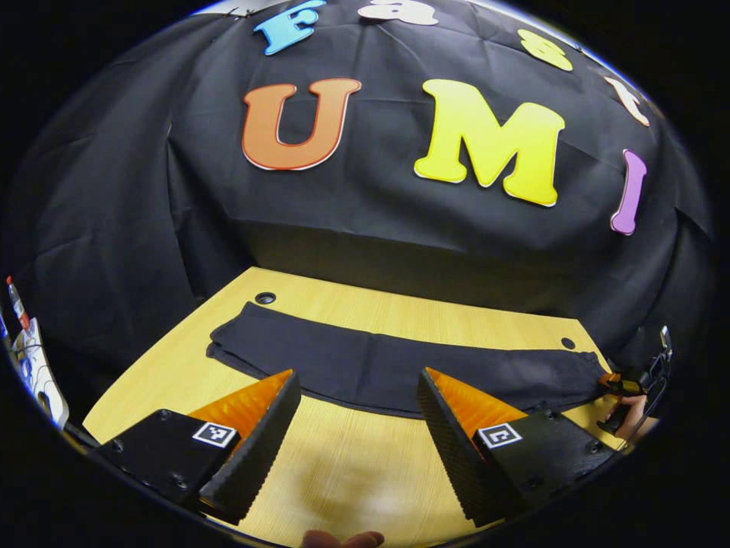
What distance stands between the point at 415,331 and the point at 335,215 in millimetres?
355

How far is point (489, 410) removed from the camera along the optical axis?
0.09 meters

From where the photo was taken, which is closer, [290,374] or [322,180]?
[290,374]

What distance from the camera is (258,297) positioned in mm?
596

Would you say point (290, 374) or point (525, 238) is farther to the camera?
point (525, 238)

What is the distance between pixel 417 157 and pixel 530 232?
1.072 feet

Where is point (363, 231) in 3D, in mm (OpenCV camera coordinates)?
(-3, -110, 550)

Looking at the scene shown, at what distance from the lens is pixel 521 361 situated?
0.44m

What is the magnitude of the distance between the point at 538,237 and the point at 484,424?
0.57m

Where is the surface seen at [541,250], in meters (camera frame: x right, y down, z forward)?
(0.434, -0.069, 0.485)

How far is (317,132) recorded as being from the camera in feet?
1.49

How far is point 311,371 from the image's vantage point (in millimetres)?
399

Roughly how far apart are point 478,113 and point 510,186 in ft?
0.65

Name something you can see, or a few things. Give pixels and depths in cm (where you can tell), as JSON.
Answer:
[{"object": "wooden table", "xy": [353, 479]}, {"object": "dark jeans", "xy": [382, 366], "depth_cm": 43.7}]

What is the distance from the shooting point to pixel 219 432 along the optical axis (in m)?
0.06

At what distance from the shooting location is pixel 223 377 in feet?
1.15

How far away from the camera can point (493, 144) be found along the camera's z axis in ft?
1.29

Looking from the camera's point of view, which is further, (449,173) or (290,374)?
(449,173)
